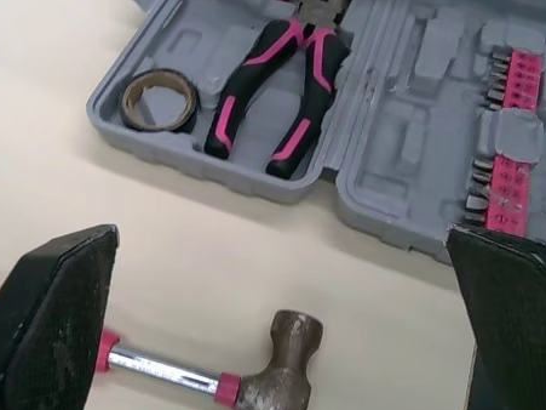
Of the hammer seen at <161, 369> and the surface at <274, 1>, the one nearer the lens is the hammer seen at <161, 369>.
From where the picture was taken, the pliers seen at <321, 86> are about 9.7 inches away.
The photo places the tape roll seen at <156, 102> at a depth of 9.6 inches.
The distance separating the surface at <495, 291> and the tape roll seen at <156, 102> is roughly 7.9 inches.
The estimated depth of the surface at <268, 60> from the camera is 10.1 inches.
The estimated distance from the surface at <532, 140> to the pliers seen at <321, 86> is 4.2 inches.
Looking through the camera, the surface at <532, 140> is about 9.4 inches away.
From the lens, the surface at <249, 272> is about 8.5 inches away.
